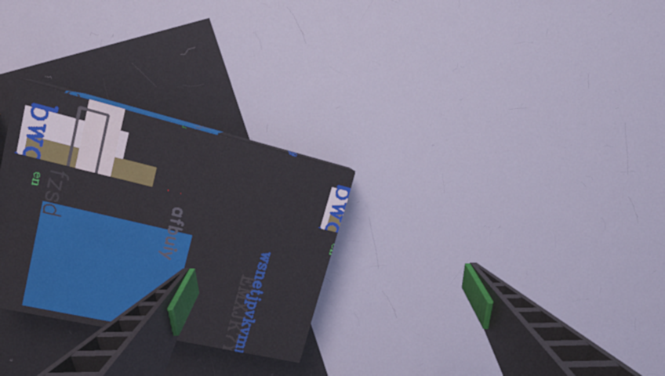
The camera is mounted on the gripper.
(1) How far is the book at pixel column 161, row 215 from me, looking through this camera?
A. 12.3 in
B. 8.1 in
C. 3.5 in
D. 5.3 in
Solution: B. 8.1 in
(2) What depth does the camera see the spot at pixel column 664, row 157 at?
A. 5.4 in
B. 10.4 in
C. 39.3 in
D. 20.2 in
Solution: B. 10.4 in
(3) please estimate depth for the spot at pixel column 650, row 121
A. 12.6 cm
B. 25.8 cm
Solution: B. 25.8 cm
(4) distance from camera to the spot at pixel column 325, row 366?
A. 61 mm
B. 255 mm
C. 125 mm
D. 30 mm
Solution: B. 255 mm
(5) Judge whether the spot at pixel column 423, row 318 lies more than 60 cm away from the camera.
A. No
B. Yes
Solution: A. No
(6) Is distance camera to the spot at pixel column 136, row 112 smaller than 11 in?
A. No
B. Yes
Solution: B. Yes
